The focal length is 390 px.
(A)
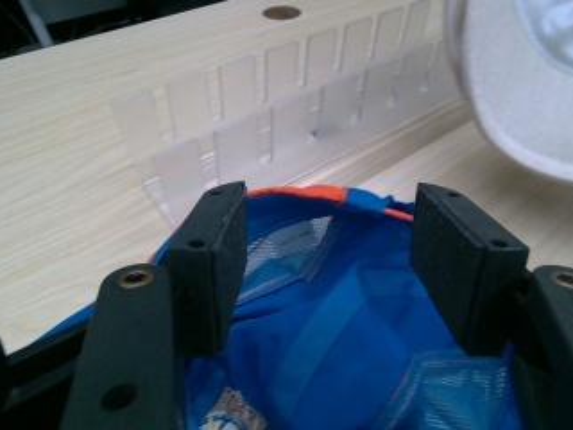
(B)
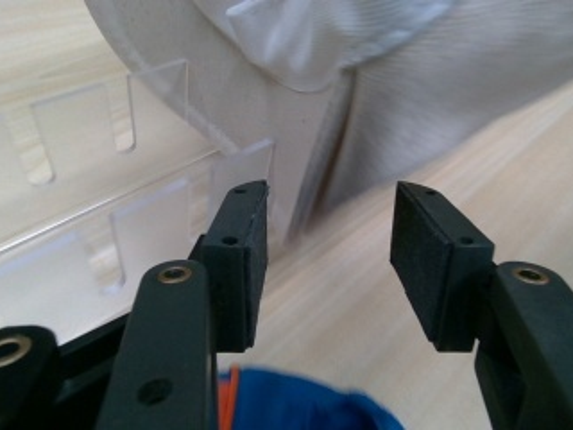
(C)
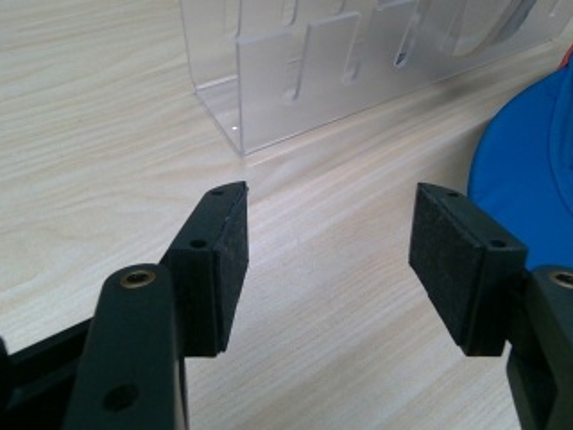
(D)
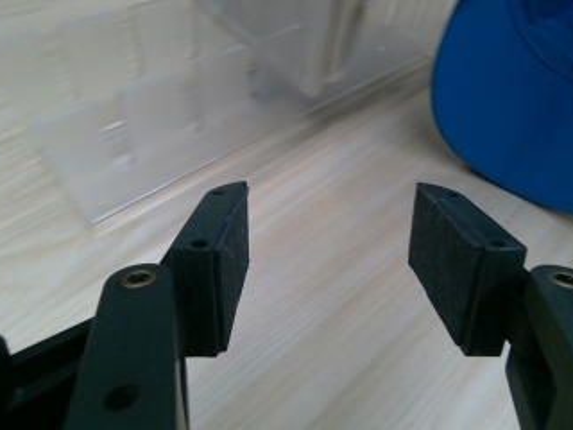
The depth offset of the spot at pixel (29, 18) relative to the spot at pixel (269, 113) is 8.7 cm.
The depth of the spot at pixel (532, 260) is 20.9 cm.
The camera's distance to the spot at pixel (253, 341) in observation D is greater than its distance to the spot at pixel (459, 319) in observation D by 9.8 cm.
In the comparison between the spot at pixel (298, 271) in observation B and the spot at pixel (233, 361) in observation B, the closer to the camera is the spot at pixel (233, 361) in observation B.
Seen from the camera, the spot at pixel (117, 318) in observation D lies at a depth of 6.4 cm.
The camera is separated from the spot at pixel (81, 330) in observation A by 7.3 cm.
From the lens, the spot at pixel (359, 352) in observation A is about 15.3 cm away.
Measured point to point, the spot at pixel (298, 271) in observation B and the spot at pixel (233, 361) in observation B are 5.4 cm apart.
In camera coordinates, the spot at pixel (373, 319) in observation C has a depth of 16.6 cm.
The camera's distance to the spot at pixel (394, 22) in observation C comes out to 19.7 cm.
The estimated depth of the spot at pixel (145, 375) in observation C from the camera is 5.4 cm.
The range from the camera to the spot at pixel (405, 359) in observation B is 17.9 cm.
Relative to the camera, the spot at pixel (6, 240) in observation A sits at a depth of 25.9 cm.
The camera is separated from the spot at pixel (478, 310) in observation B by 7.9 cm.
